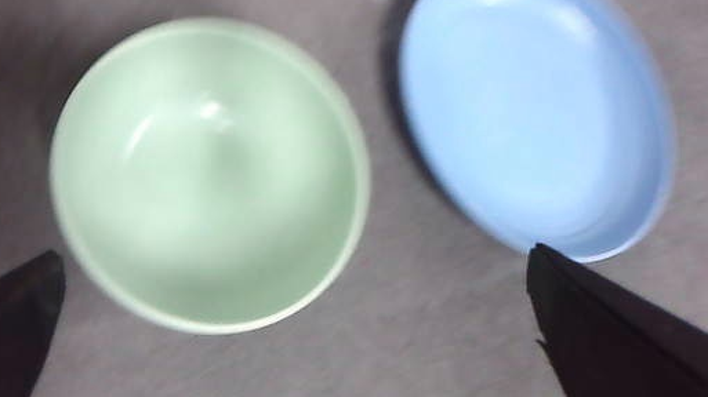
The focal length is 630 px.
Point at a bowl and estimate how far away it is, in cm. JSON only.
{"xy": [209, 174], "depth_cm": 32.7}
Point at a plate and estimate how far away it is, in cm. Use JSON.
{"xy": [537, 105], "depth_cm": 41.0}
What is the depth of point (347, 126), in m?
0.309
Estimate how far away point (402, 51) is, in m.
0.368
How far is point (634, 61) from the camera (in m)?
0.434
